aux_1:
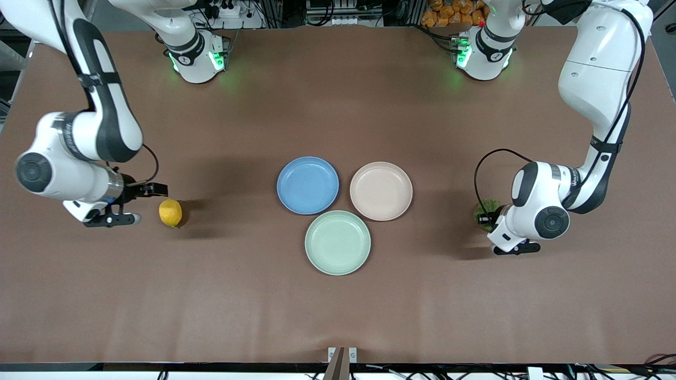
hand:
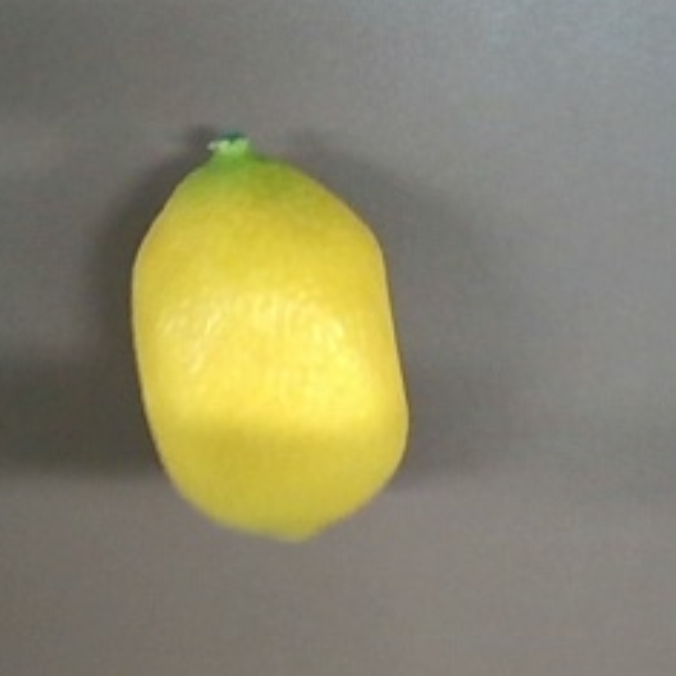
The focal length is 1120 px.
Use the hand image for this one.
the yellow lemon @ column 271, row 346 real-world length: 3.7 inches
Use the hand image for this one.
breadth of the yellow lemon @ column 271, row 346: 2.2 inches
